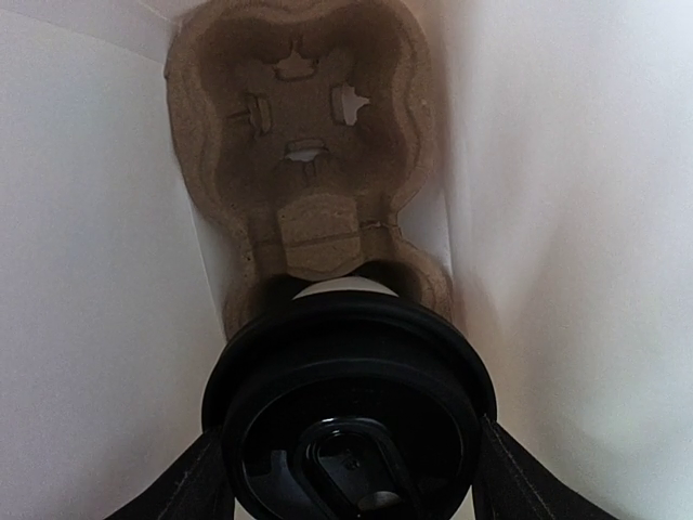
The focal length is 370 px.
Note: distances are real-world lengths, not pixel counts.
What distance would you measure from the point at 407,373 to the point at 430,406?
1.2cm

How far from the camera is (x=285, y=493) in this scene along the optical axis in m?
0.08

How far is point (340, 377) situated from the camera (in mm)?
80

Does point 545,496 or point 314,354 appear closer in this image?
point 545,496

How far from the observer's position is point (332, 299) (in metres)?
0.09

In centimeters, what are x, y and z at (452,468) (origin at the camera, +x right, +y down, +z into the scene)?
(2.7, 5.6, 8.4)

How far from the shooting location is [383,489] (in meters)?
0.08

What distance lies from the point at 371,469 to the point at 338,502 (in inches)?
0.59

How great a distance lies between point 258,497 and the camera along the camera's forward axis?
84mm

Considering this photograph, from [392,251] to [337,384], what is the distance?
0.09 meters

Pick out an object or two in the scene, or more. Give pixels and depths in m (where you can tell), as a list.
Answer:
- moulded pulp cup carrier (303, 141)
- takeout coffee (347, 369): 0.079 m

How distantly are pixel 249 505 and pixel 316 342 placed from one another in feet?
0.17

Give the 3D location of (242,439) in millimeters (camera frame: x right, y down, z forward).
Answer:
(-26, 44, 80)

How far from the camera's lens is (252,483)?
0.271 feet

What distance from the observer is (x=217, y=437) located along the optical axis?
0.273 ft

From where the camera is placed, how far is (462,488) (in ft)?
0.28

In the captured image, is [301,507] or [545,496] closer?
[545,496]
